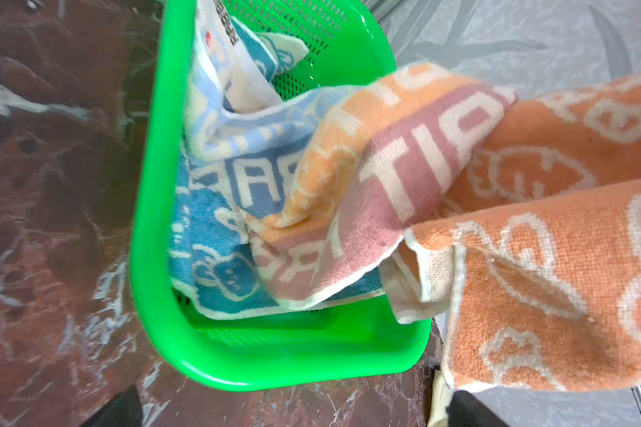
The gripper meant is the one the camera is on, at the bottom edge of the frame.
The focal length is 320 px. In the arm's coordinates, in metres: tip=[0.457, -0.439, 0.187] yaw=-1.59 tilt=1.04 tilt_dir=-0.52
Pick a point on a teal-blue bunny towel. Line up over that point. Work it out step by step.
Teal-blue bunny towel: pixel (218, 225)
Where the gripper would land: (127, 390)
Error right in the image ≈ 0.023 m
Error up in the image ≈ 0.097 m
Image right, in the arm's axes = (cos(yaw), sin(yaw)) = (cos(-1.59), sin(-1.59)) = (-0.019, -1.000)
Image up, in the arm's axes = (-sin(yaw), cos(yaw)) = (1.000, -0.019)
Move = error right × image right + error up × image up = 0.023 × (-0.019, -1.000) + 0.097 × (1.000, -0.019) = (0.097, -0.025) m
New position = tip + move = (0.457, -0.439) + (0.097, -0.025) = (0.554, -0.464) m
Length of the move = √(0.097² + (-0.025)²) = 0.100 m
Lined up before moving (within 0.02 m)? 0.100 ≥ 0.02, so no
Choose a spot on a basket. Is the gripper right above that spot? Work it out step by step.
Basket: pixel (155, 191)
Where the gripper would land: (127, 390)
Error right in the image ≈ -0.030 m, after correcting for the viewing angle (in raw pixels, the point is right of the landing spot)
Error up in the image ≈ 0.089 m
Image right, in the arm's axes = (cos(yaw), sin(yaw)) = (cos(-1.59), sin(-1.59)) = (-0.019, -1.000)
Image up, in the arm's axes = (-sin(yaw), cos(yaw)) = (1.000, -0.019)
Move = error right × image right + error up × image up = -0.030 × (-0.019, -1.000) + 0.089 × (1.000, -0.019) = (0.090, 0.028) m
New position = tip + move = (0.457, -0.439) + (0.090, 0.028) = (0.547, -0.411) m
Length of the move = √(0.090² + 0.028²) = 0.094 m
Lined up (within 0.02 m)? 0.094 ≥ 0.02, so no
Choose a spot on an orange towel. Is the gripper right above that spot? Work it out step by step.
Orange towel: pixel (601, 266)
Where the gripper would land: (127, 390)
Error right in the image ≈ 0.085 m
Error up in the image ≈ 0.042 m
Image right, in the arm's axes = (cos(yaw), sin(yaw)) = (cos(-1.59), sin(-1.59)) = (-0.019, -1.000)
Image up, in the arm's axes = (-sin(yaw), cos(yaw)) = (1.000, -0.019)
Move = error right × image right + error up × image up = 0.085 × (-0.019, -1.000) + 0.042 × (1.000, -0.019) = (0.040, -0.086) m
New position = tip + move = (0.457, -0.439) + (0.040, -0.086) = (0.497, -0.525) m
Length of the move = √(0.040² + (-0.086)²) = 0.095 m
Lined up (within 0.02 m)? 0.095 ≥ 0.02, so no
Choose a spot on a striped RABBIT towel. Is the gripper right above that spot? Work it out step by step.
Striped RABBIT towel: pixel (394, 177)
Where the gripper would land: (127, 390)
Error right in the image ≈ 0.068 m
Error up in the image ≈ 0.099 m
Image right, in the arm's axes = (cos(yaw), sin(yaw)) = (cos(-1.59), sin(-1.59)) = (-0.019, -1.000)
Image up, in the arm's axes = (-sin(yaw), cos(yaw)) = (1.000, -0.019)
Move = error right × image right + error up × image up = 0.068 × (-0.019, -1.000) + 0.099 × (1.000, -0.019) = (0.098, -0.070) m
New position = tip + move = (0.457, -0.439) + (0.098, -0.070) = (0.555, -0.509) m
Length of the move = √(0.098² + (-0.070)²) = 0.120 m
Lined up (within 0.02 m)? 0.120 ≥ 0.02, so no
